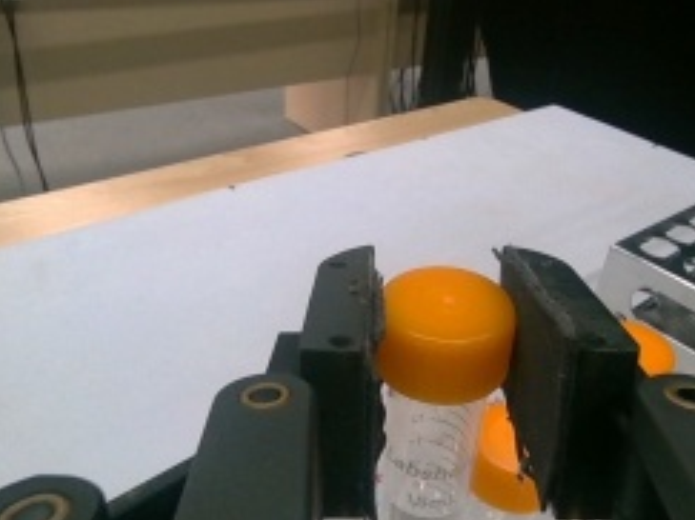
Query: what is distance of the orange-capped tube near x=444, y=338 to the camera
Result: 8.2 centimetres.
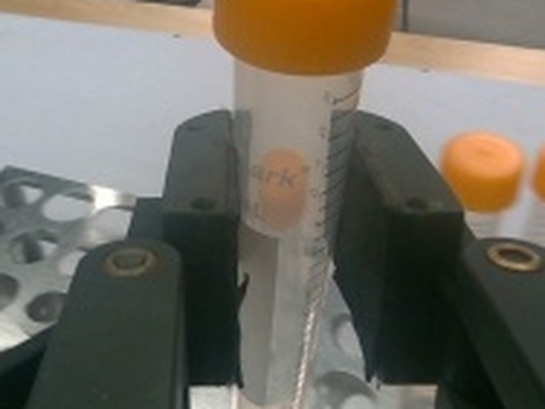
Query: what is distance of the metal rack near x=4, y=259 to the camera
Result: 21.3 centimetres.
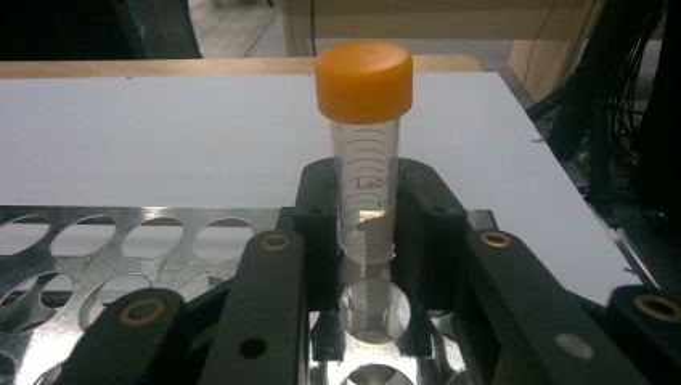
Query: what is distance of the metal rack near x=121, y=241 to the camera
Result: 11.2 centimetres.
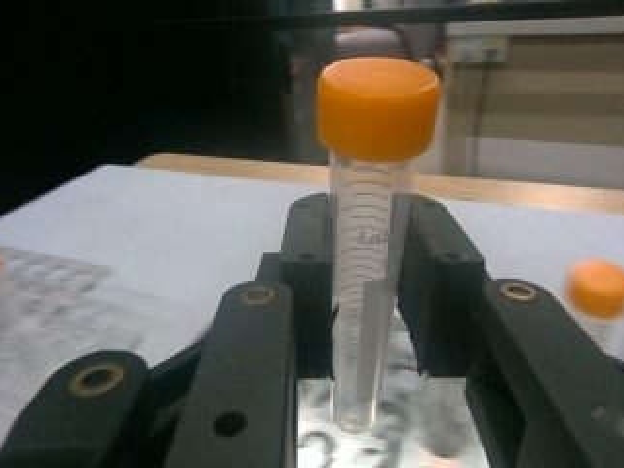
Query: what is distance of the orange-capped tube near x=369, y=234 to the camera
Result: 7.8 centimetres.
